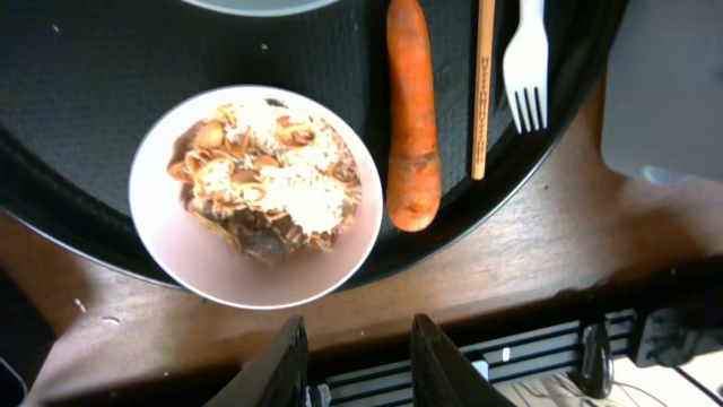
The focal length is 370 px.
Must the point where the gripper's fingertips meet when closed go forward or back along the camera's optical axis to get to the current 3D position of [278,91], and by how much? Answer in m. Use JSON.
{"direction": "forward", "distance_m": 0.067}

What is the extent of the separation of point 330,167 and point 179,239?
8.9cm

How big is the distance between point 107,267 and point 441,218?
205 mm

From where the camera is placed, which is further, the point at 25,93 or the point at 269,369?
the point at 25,93

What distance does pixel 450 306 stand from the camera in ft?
0.94

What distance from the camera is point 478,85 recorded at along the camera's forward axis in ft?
0.68

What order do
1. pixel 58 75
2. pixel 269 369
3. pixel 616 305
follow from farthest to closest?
pixel 616 305
pixel 58 75
pixel 269 369

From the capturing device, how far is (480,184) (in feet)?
0.77

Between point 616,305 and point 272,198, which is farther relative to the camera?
point 616,305

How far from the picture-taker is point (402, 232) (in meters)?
0.24

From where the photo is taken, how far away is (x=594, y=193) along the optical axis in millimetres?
259

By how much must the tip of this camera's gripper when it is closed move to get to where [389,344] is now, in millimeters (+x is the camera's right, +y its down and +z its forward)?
(22, 79, 200)

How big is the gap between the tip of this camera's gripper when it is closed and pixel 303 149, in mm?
117

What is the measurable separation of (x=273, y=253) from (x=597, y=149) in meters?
0.22

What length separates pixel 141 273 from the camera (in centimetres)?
21.9

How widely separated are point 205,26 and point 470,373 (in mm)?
194

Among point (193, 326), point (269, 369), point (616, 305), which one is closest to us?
point (269, 369)

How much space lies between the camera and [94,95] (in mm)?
190

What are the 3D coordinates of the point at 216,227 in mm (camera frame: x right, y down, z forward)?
(-83, 13, 208)

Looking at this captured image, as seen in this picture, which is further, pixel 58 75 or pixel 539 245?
pixel 539 245

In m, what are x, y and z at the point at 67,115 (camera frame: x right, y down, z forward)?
(-0.157, -0.047, 0.192)

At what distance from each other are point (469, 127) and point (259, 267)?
151mm

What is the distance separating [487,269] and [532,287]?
47mm

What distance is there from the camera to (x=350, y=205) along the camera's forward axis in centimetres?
20.3

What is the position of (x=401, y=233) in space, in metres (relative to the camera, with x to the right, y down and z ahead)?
(0.026, 0.019, 0.244)

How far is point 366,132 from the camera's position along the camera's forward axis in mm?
215

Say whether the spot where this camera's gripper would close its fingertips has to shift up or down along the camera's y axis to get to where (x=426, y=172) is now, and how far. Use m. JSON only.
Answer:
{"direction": "up", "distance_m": 0.051}
